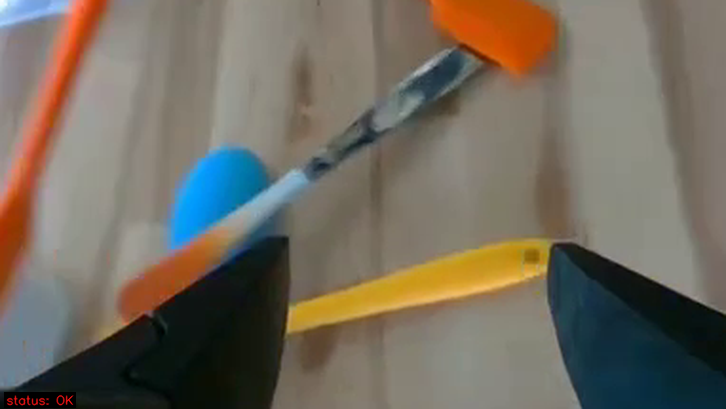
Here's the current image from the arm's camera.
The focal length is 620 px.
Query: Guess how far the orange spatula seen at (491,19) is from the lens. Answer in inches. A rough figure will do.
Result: 12 inches
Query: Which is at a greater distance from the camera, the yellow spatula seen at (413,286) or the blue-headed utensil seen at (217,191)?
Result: the blue-headed utensil
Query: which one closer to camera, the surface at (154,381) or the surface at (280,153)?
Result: the surface at (154,381)
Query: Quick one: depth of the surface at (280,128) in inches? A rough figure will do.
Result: 12 inches
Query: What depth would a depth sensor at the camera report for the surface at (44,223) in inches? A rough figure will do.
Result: 13 inches
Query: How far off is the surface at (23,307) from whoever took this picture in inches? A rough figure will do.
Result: 11 inches
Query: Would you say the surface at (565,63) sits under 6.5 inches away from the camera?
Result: no
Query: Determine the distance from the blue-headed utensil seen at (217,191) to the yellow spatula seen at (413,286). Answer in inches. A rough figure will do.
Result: 4 inches
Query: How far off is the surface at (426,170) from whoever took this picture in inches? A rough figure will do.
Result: 11 inches
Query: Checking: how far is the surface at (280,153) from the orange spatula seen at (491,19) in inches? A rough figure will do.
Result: 5 inches
